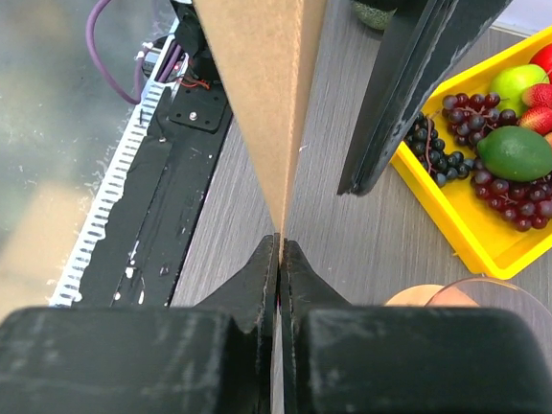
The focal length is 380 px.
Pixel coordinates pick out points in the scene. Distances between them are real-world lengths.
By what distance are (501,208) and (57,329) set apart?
0.545 metres

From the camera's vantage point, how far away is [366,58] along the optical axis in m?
0.573

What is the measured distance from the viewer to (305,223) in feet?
1.582

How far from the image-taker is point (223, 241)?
0.467m

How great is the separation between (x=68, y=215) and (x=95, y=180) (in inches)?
2.07

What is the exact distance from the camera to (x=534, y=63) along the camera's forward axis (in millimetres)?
546

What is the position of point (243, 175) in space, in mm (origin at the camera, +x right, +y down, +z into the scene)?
(-42, -41, 497)

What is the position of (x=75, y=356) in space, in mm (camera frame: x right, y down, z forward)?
(-17, 13, 32)

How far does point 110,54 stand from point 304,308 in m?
0.574

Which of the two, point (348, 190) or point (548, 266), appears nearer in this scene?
point (348, 190)

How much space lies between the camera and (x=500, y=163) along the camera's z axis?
1.476 feet

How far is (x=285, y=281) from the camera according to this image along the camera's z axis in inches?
3.95

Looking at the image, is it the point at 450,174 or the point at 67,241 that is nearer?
the point at 67,241

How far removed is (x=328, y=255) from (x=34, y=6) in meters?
0.560

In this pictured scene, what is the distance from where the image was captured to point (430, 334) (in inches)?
1.29

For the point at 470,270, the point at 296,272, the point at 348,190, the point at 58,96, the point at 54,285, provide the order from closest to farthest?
the point at 296,272, the point at 348,190, the point at 54,285, the point at 470,270, the point at 58,96

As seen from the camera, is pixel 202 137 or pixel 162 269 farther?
pixel 202 137

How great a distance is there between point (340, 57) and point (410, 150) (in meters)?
0.206

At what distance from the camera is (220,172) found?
1.627ft

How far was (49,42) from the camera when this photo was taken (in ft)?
1.765

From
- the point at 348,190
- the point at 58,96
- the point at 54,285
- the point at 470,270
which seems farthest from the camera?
the point at 58,96

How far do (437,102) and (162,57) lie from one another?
1.301ft

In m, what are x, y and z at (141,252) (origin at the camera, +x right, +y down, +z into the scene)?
(-0.162, 0.055, 0.455)
